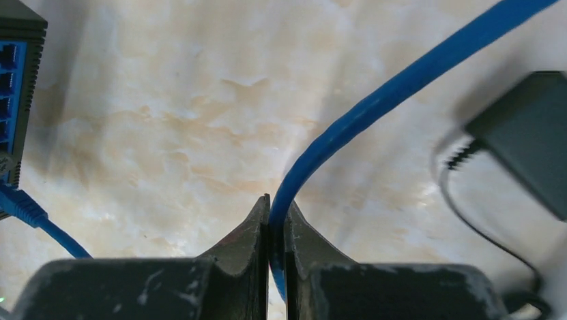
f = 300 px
[request] Less than 74 mm between the lens and the point at (60, 12)? Write 1 for yes and 0 for no.
[reply] 0
[request] How far is the point at (458, 244) away from the point at (106, 87) (millimetres)?
[reply] About 225 mm apart.
[request] Roughly how much farther back than the point at (471, 197) is the point at (131, 148) (millimetres)?
[reply] The point at (131, 148) is farther by 50 mm.
[request] Quick one: depth of the point at (238, 167) (millimetres)?
[reply] Close to 175 mm.
[request] What's the z-distance of the point at (458, 244) from the camera (millimetres)?
[reply] It's 152 mm away.
